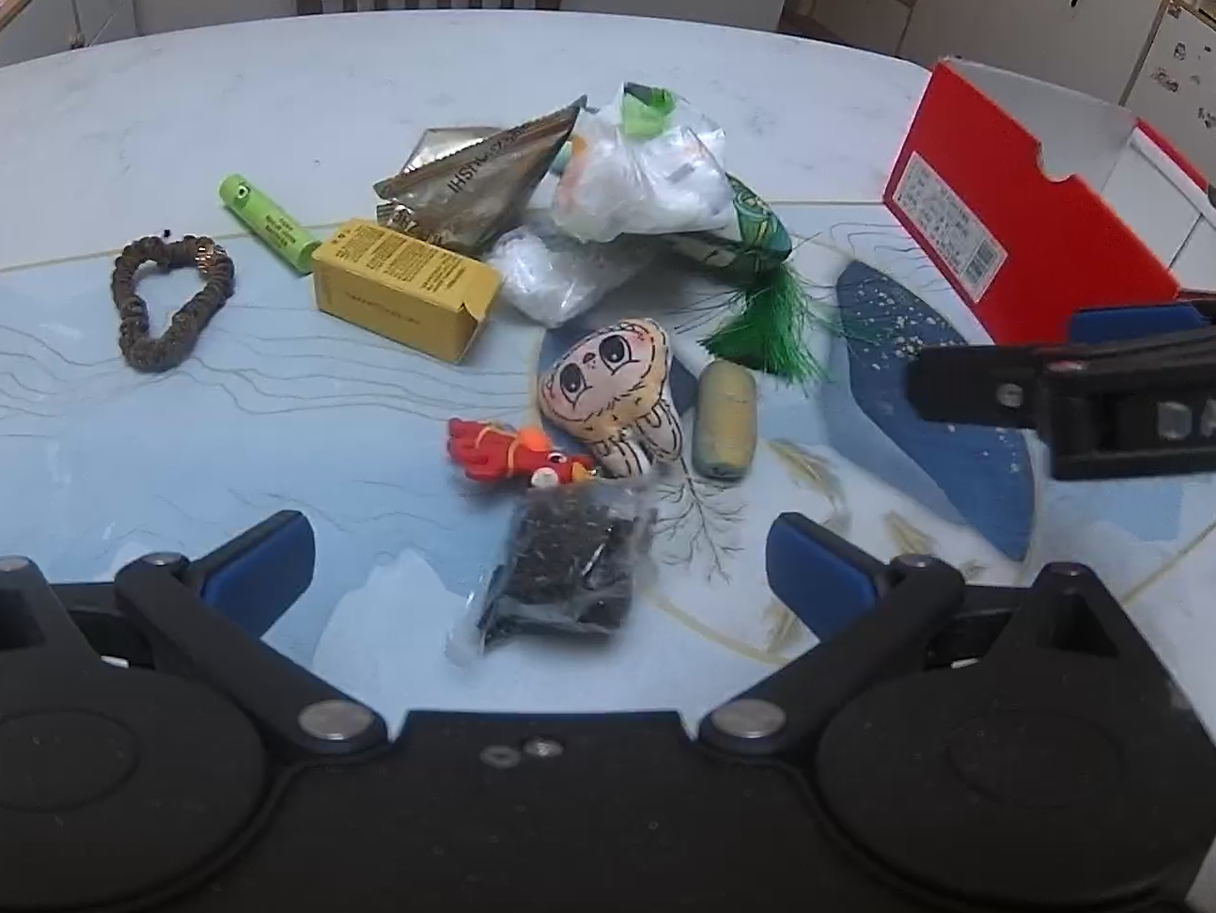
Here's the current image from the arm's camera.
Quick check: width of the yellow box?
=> about 4.2 centimetres
